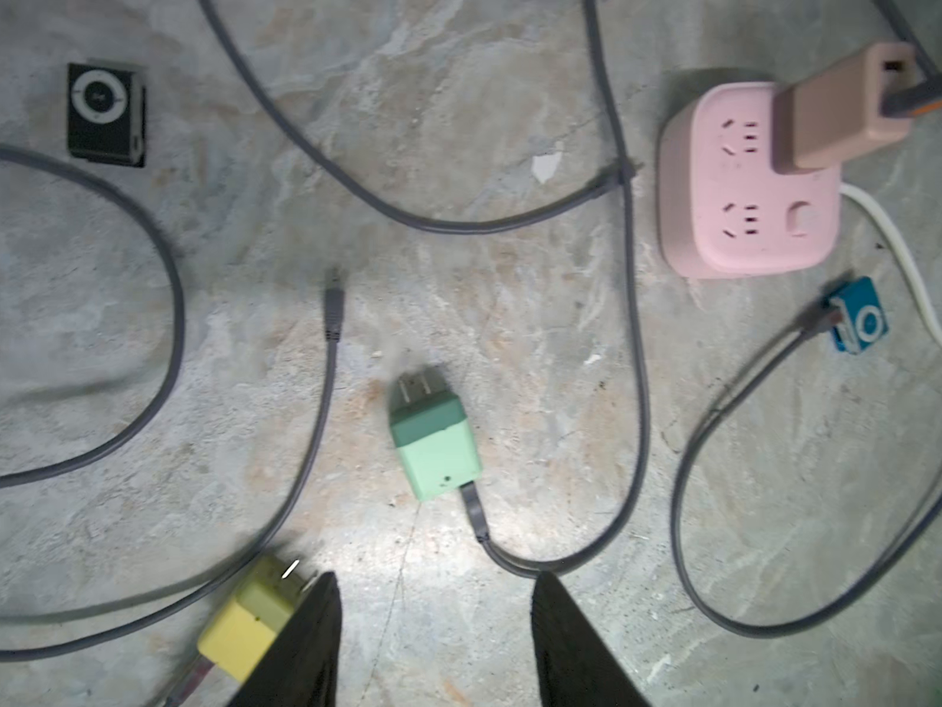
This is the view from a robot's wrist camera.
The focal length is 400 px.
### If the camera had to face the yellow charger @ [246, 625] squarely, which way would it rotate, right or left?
left

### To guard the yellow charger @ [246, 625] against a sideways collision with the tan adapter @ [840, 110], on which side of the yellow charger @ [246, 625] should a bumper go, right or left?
right

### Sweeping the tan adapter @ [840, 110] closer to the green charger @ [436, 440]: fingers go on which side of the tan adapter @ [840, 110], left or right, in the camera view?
right

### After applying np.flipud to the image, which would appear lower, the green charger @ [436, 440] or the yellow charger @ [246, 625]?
the green charger

